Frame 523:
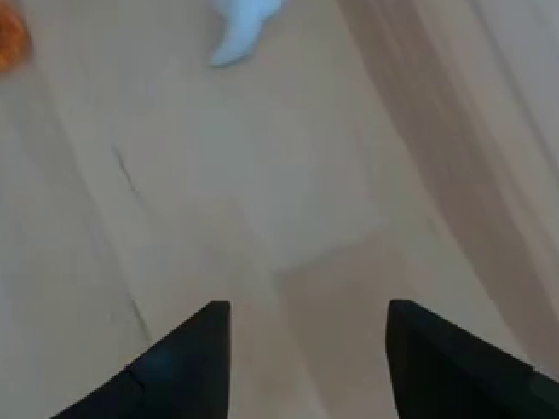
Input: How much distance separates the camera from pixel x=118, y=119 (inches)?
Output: 7.9 inches
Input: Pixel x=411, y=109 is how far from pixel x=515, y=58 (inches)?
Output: 1.9 inches
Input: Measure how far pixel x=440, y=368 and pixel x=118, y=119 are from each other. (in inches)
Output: 6.1 inches
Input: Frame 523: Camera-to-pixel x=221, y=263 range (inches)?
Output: 7.8 inches
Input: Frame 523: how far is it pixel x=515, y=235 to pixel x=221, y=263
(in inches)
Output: 4.4 inches
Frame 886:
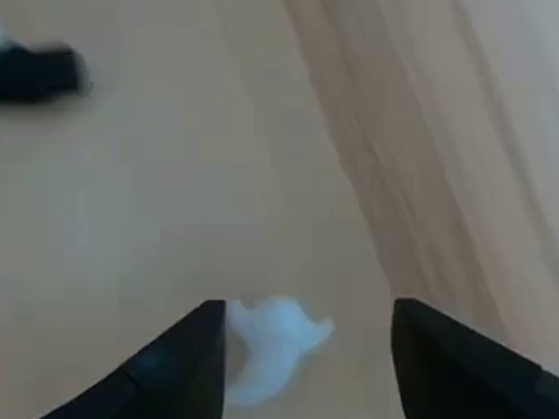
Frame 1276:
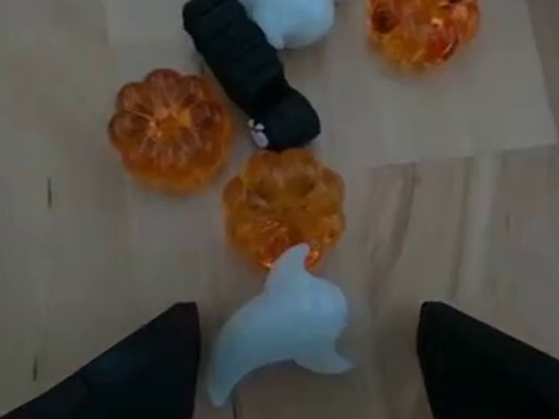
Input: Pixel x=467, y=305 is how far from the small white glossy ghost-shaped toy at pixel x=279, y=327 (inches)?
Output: 1.5 inches
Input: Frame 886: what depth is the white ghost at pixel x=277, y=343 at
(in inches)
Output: 6.0 inches
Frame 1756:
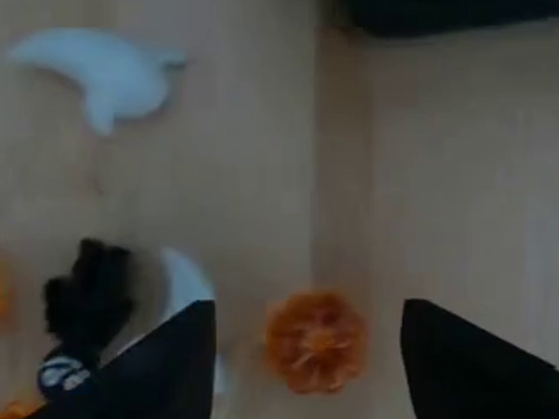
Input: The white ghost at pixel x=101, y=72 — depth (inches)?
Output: 4.8 inches
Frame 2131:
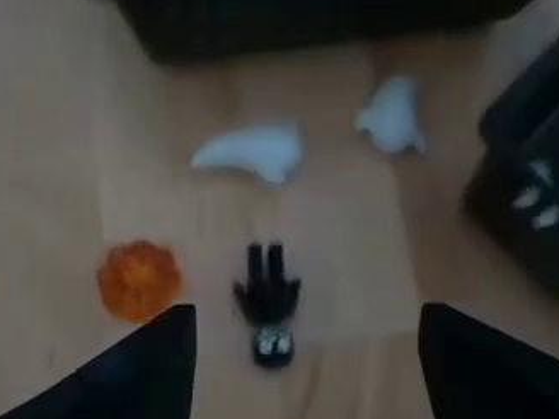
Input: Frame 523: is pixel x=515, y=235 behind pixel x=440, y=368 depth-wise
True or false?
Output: true
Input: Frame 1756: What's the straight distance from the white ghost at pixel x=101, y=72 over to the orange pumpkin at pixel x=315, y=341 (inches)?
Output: 3.0 inches
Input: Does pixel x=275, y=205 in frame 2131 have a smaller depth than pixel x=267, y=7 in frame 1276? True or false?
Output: false
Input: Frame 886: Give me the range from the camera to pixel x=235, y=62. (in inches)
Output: 6.4 inches
